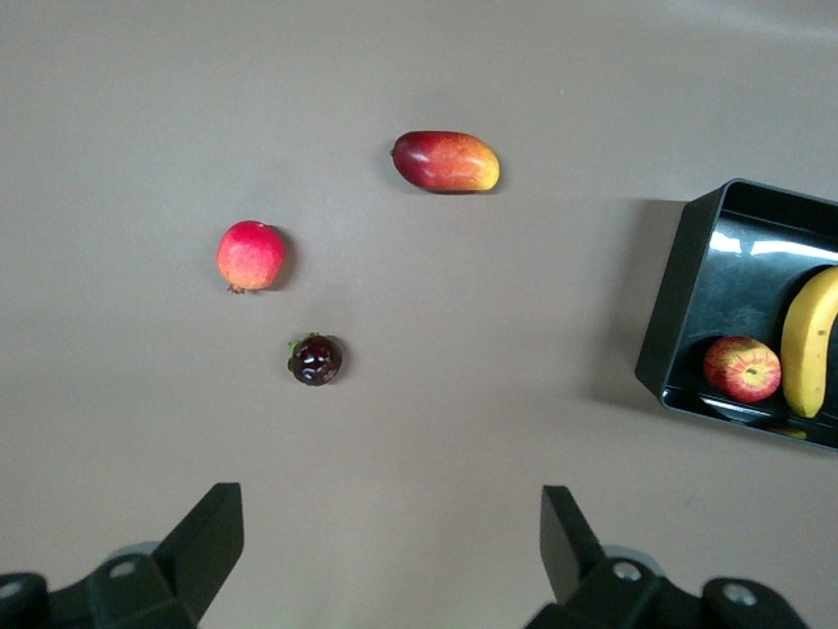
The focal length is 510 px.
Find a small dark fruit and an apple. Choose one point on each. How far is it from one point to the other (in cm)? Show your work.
Small dark fruit: pixel (313, 358), depth ≈ 59.3 cm
Apple: pixel (743, 370), depth ≈ 55.5 cm
Gap across the image ≈ 48.1 cm
Depth gap = 59.3 - 55.5 = 3.8 cm
Straight-line distance = √(gap across the image² + depth gap²) = √(48.1² + 3.8²) = 48.2 cm
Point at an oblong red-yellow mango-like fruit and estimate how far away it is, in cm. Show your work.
Pixel: (447, 161)
Opposite edges: (393, 162), (499, 162)
Size in the image = 499 - 393 = 106 px
Physical size ≈ 11.9 cm
Distance from the camera = focal length × physical size / size in the image = 510 × 11.9 / 106 = 57.3 cm
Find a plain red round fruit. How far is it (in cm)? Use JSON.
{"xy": [253, 253], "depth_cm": 56.7}
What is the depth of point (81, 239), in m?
0.637
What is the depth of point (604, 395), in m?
0.631
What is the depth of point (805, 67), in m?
0.575
